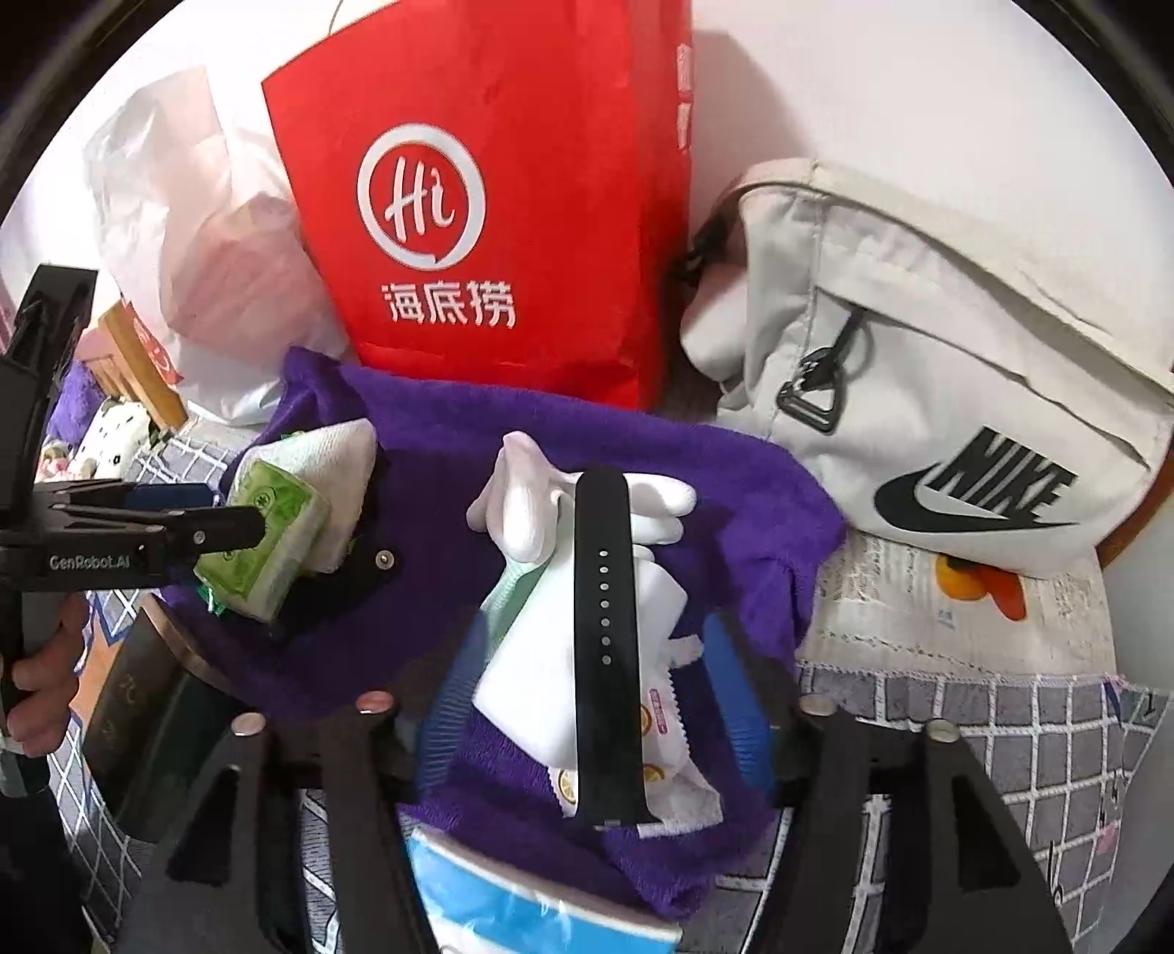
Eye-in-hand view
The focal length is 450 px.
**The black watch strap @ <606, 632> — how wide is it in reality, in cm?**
2.1

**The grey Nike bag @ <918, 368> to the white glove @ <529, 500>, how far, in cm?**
17.9

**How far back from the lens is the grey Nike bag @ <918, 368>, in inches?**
6.1

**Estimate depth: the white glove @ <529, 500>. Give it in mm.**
179

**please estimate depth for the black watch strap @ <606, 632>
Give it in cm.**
14.3

